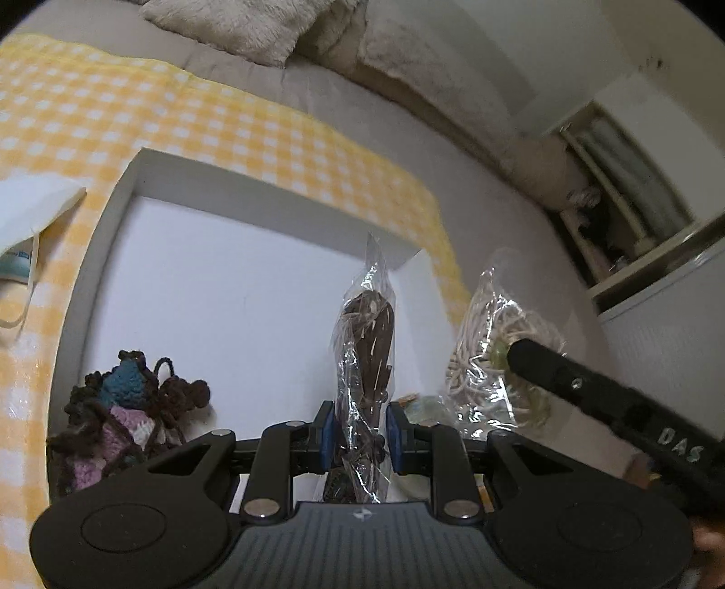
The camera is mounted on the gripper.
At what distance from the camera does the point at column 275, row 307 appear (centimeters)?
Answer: The camera is 28.0 centimeters from the point at column 275, row 307.
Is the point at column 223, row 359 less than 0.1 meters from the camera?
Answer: no
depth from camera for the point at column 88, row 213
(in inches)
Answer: It's 7.6 inches away.
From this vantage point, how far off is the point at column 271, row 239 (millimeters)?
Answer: Roughly 309 millimeters.
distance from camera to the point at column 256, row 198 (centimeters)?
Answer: That's 27.6 centimeters.
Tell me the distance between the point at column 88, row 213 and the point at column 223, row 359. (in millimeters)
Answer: 171 millimeters or so.
